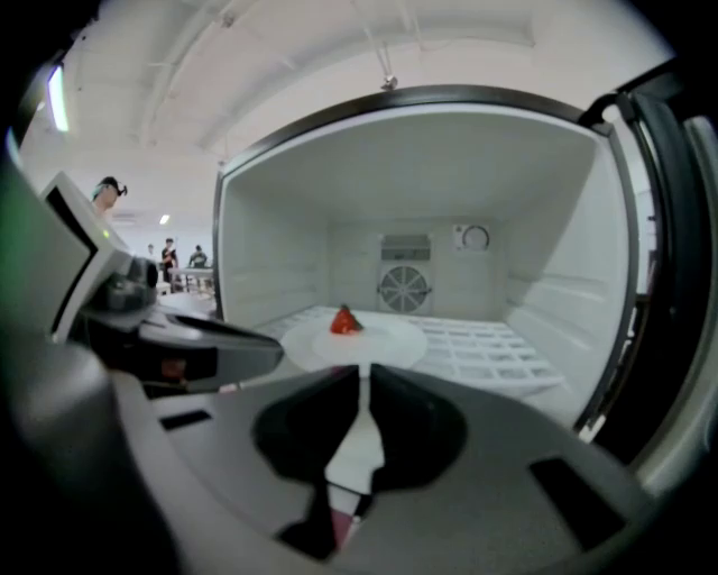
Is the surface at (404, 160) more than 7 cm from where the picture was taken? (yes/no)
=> Yes.
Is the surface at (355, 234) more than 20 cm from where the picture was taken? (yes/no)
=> Yes.
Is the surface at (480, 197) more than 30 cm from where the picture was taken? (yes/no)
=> No.
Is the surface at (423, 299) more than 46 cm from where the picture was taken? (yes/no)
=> No.
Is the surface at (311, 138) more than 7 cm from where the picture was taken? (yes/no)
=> Yes.
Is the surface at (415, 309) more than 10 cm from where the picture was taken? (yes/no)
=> Yes.
